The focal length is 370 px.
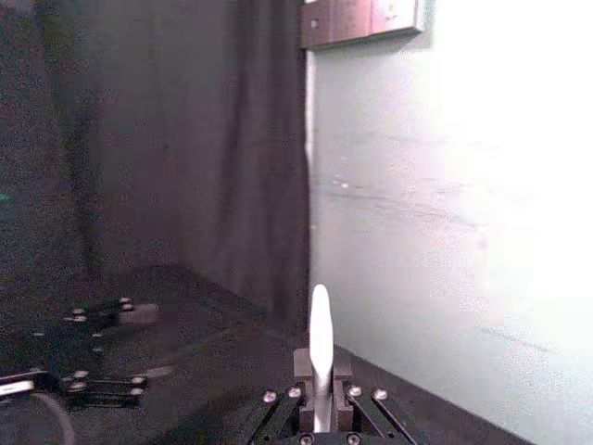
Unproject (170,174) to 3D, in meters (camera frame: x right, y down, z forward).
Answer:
(-0.267, -0.103, 0.775)

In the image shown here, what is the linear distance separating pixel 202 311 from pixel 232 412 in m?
0.245

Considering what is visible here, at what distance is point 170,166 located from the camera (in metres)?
0.770

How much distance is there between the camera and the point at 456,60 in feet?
2.046

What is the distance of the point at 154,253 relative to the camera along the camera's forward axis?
0.808 meters

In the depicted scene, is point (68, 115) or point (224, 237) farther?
point (224, 237)

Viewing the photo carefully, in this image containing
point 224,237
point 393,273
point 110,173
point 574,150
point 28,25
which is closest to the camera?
point 574,150

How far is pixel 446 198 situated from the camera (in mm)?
678

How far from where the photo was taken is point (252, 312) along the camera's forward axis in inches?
24.08

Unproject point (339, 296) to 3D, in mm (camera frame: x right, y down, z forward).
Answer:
(107, 179, 892)

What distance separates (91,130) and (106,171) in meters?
0.079

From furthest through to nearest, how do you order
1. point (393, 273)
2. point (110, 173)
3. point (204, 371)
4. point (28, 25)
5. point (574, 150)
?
point (393, 273) > point (110, 173) > point (28, 25) > point (574, 150) > point (204, 371)

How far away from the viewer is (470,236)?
66.0 centimetres

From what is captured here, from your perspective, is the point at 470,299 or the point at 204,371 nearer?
the point at 204,371

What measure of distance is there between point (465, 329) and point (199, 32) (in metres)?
0.780

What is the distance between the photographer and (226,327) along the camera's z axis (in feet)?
1.852

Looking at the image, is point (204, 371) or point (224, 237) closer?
point (204, 371)

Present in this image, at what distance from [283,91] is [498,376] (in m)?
0.719

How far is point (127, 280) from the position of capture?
0.736 meters

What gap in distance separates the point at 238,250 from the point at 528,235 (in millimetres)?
596

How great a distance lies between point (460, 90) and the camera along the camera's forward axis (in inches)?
24.71

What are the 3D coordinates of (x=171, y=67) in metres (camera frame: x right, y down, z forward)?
(-0.244, -0.307, 0.714)

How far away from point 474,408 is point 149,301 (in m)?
0.654
